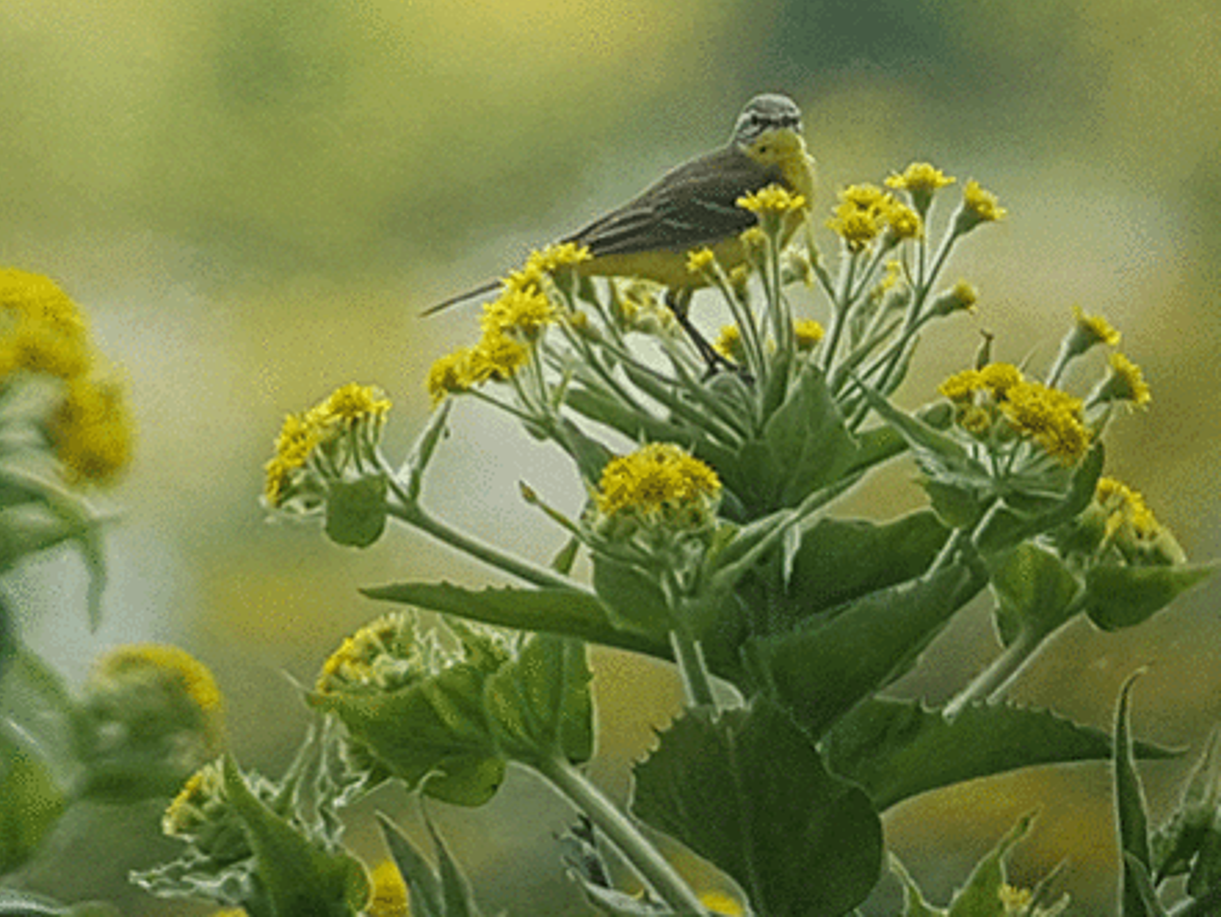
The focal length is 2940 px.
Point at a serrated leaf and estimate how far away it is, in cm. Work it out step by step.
Position in the image: (954, 747)
Opposite edges: (824, 752), (1178, 752)
Size in pixels = 1178 - 824 = 354 px
True size ≈ 11.5 cm
Distance from the camera = focal length × true size / size in pixels = 2940 × 11.5 / 354 = 95.5 cm
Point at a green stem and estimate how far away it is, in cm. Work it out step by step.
Position in the image: (479, 548)
Opposite edges: (388, 504), (581, 589)
Size in pixels = √((581 - 388)² + (589 - 504)²) = 211 px
True size ≈ 7.2 cm
Distance from the camera = focal length × true size / size in pixels = 2940 × 7.2 / 211 = 100.3 cm
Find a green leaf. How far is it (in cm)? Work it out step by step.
Position in the image: (559, 620)
Opposite edges: (363, 589), (736, 653)
Size in pixels = √((736 - 363)² + (653 - 589)²) = 378 px
True size ≈ 12.3 cm
Distance from the camera = focal length × true size / size in pixels = 2940 × 12.3 / 378 = 95.7 cm
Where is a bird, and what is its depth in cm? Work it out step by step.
Position in the image: (694, 211)
Opposite edges: (424, 313), (802, 136)
Size in pixels = √((802 - 424)² + (313 - 136)²) = 417 px
True size ≈ 16.7 cm
Distance from the camera = focal length × true size / size in pixels = 2940 × 16.7 / 417 = 117.7 cm
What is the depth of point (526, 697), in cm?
99.7
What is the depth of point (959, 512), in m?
0.94
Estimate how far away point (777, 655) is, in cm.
94.8
